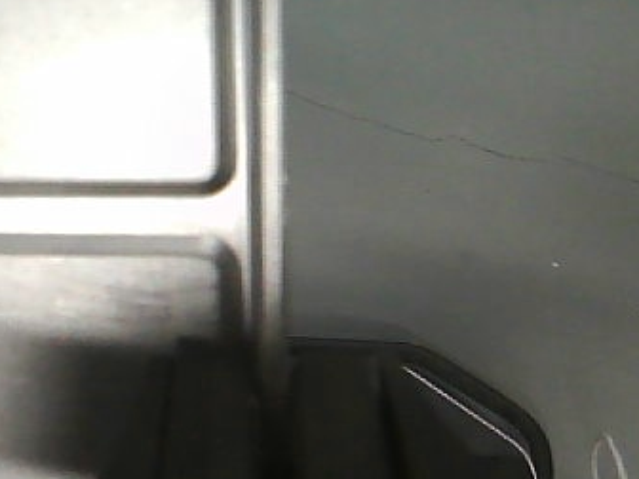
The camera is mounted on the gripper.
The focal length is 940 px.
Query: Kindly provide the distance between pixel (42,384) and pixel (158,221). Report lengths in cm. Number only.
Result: 2.6
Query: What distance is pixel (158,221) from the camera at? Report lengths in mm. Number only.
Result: 116
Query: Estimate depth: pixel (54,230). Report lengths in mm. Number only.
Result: 111
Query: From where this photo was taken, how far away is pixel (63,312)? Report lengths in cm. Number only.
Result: 11.4
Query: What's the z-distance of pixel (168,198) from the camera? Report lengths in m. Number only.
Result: 0.116
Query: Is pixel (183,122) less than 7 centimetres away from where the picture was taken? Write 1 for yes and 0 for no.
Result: 0
